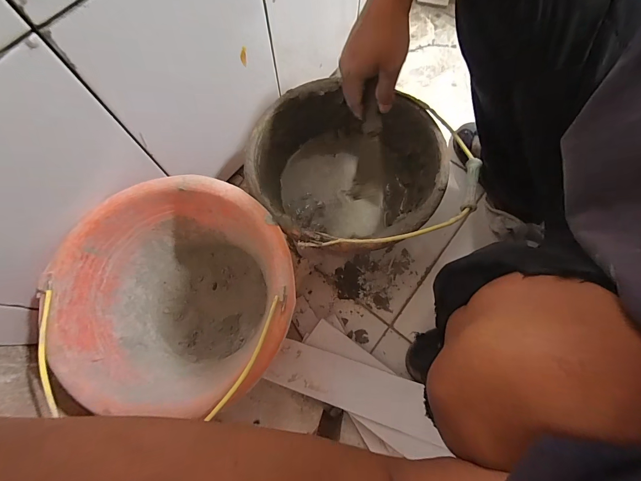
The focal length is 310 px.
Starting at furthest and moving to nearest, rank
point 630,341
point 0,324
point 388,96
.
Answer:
point 0,324, point 388,96, point 630,341

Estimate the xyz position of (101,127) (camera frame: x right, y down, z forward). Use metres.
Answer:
(-0.314, -0.162, 0.443)

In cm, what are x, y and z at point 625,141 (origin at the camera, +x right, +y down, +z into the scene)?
(20.9, -6.8, 21.2)

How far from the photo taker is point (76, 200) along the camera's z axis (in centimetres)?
44.5

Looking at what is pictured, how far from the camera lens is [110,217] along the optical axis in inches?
15.57

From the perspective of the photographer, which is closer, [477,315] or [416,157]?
[477,315]

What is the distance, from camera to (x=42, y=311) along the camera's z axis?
0.348m

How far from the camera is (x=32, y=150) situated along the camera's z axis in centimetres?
40.7

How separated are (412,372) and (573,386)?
15.78 inches

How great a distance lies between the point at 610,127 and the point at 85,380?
544 mm

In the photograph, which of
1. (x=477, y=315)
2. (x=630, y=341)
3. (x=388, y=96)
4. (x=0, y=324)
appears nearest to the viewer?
(x=630, y=341)

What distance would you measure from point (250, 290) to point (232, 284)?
0.128ft

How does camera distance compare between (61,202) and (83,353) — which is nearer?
(83,353)

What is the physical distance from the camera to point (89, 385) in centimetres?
34.7

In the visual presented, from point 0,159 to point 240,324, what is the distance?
38.2cm

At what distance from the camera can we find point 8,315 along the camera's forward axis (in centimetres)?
43.8

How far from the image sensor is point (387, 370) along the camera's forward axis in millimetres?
496

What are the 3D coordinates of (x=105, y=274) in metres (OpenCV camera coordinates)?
(-0.297, 0.048, 0.428)

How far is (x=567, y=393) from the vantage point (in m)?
0.135

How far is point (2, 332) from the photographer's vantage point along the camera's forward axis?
0.427 m

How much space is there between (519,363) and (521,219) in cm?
50.7

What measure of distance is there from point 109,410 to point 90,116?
1.245 feet

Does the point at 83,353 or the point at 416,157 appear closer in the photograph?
the point at 83,353
